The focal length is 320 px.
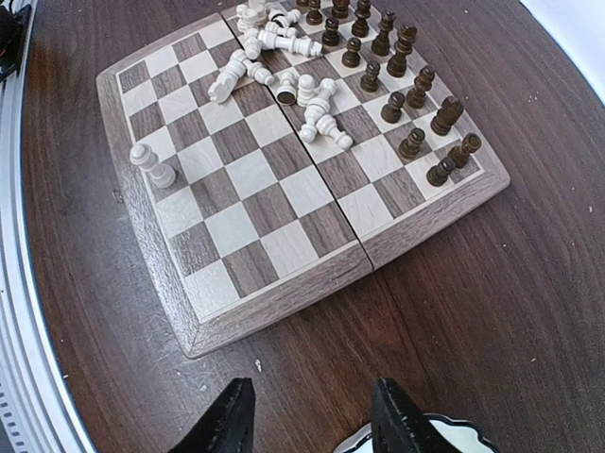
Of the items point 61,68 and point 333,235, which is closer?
point 333,235

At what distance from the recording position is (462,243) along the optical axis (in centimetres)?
24.0

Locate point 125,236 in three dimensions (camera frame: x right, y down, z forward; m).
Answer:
(-0.153, 0.010, 0.240)

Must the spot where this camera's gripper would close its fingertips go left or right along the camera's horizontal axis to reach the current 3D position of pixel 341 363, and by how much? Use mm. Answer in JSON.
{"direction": "right", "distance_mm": 23}

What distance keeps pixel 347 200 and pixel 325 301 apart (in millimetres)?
75

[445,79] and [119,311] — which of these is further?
[445,79]

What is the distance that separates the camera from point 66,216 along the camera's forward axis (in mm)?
244

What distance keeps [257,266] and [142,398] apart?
5.91 inches

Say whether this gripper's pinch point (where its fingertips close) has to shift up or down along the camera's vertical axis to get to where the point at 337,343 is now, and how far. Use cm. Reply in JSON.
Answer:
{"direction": "down", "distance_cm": 3.3}

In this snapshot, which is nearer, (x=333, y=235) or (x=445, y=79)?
(x=333, y=235)

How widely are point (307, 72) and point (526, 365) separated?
31.5 cm

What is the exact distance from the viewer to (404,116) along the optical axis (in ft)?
0.784

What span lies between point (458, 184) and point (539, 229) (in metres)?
0.107

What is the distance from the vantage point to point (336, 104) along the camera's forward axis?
0.241 meters

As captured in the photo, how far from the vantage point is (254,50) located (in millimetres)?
225

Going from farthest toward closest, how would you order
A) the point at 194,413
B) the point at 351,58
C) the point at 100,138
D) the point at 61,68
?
1. the point at 61,68
2. the point at 100,138
3. the point at 351,58
4. the point at 194,413

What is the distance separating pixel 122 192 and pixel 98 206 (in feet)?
0.158

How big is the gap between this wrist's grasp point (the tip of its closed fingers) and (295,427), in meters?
0.150

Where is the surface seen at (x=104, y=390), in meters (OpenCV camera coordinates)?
(-0.171, 0.140, 0.208)

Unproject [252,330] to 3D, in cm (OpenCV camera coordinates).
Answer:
(-3.6, 7.0, 20.0)

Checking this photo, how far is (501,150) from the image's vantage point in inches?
10.29

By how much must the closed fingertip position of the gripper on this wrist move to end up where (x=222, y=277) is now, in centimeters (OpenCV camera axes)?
(-5.8, -1.8, 11.6)

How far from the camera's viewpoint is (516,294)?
0.229 meters

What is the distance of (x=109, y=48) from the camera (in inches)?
11.61

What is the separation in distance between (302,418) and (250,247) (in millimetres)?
133

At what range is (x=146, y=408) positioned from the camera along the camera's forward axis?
0.676 ft

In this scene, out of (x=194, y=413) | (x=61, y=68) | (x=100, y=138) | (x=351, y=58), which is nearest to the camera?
(x=194, y=413)
